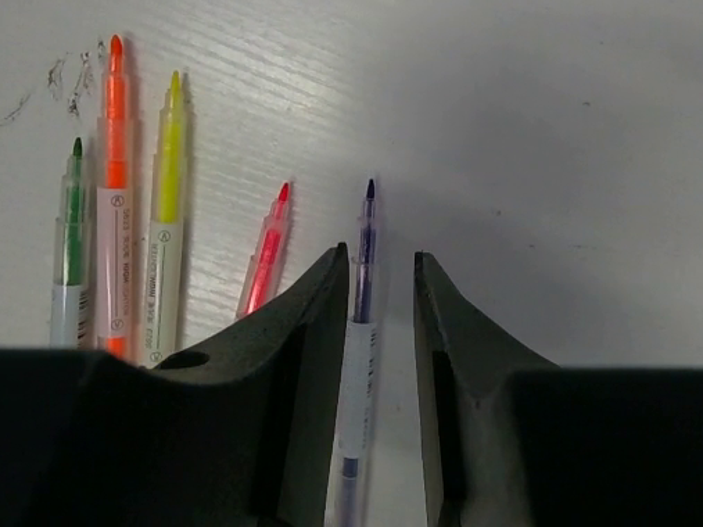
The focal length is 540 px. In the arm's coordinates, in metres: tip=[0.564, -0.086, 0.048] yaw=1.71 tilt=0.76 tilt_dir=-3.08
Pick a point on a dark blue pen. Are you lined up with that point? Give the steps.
Dark blue pen: pixel (362, 278)
Spot straight below the gripper: (378, 241)
Offset right in the image ≈ -0.005 m
Offset up in the image ≈ -0.012 m
Image right, in the arm's axes = (cos(yaw), sin(yaw)) = (cos(1.71), sin(1.71)) = (-0.139, 0.990)
Image up, in the arm's axes = (-sin(yaw), cos(yaw)) = (-0.990, -0.139)
Move = offset right × image right + offset up × image up = -0.005 × (-0.139, 0.990) + (-0.012) × (-0.990, -0.139) = (0.013, -0.003) m
New position = tip + move = (0.564, -0.086) + (0.013, -0.003) = (0.577, -0.089) m
Length of the move = √(0.013² + (-0.003)²) = 0.013 m
Lined up (within 0.02 m)? 0.013 < 0.02, so yes
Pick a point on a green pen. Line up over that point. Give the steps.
Green pen: pixel (72, 229)
Spot straight below the gripper: (378, 241)
Offset right in the image ≈ -0.095 m
Offset up in the image ≈ 0.004 m
Image right, in the arm's axes = (cos(yaw), sin(yaw)) = (cos(1.71), sin(1.71)) = (-0.139, 0.990)
Image up, in the arm's axes = (-sin(yaw), cos(yaw)) = (-0.990, -0.139)
Move = offset right × image right + offset up × image up = -0.095 × (-0.139, 0.990) + 0.004 × (-0.990, -0.139) = (0.009, -0.095) m
New position = tip + move = (0.564, -0.086) + (0.009, -0.095) = (0.573, -0.181) m
Length of the move = √(0.009² + (-0.095)²) = 0.095 m
Already lined up (within 0.02 m)? 0.095 ≥ 0.02, so no
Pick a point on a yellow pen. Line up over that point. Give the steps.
Yellow pen: pixel (168, 215)
Spot straight below the gripper: (378, 241)
Offset right in the image ≈ -0.065 m
Offset up in the image ≈ 0.009 m
Image right, in the arm's axes = (cos(yaw), sin(yaw)) = (cos(1.71), sin(1.71)) = (-0.139, 0.990)
Image up, in the arm's axes = (-sin(yaw), cos(yaw)) = (-0.990, -0.139)
Move = offset right × image right + offset up × image up = -0.065 × (-0.139, 0.990) + 0.009 × (-0.990, -0.139) = (0.000, -0.066) m
New position = tip + move = (0.564, -0.086) + (0.000, -0.066) = (0.564, -0.152) m
Length of the move = √(0.000² + (-0.066)²) = 0.066 m
Already lined up (within 0.02 m)? 0.066 ≥ 0.02, so no
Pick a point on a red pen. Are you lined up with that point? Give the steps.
Red pen: pixel (266, 257)
Spot straight below the gripper: (378, 241)
Offset right in the image ≈ -0.035 m
Offset up in the image ≈ -0.004 m
Image right, in the arm's axes = (cos(yaw), sin(yaw)) = (cos(1.71), sin(1.71)) = (-0.139, 0.990)
Image up, in the arm's axes = (-sin(yaw), cos(yaw)) = (-0.990, -0.139)
Move = offset right × image right + offset up × image up = -0.035 × (-0.139, 0.990) + (-0.004) × (-0.990, -0.139) = (0.009, -0.034) m
New position = tip + move = (0.564, -0.086) + (0.009, -0.034) = (0.573, -0.120) m
Length of the move = √(0.009² + (-0.034)²) = 0.035 m
Lined up (within 0.02 m)? 0.035 ≥ 0.02, so no
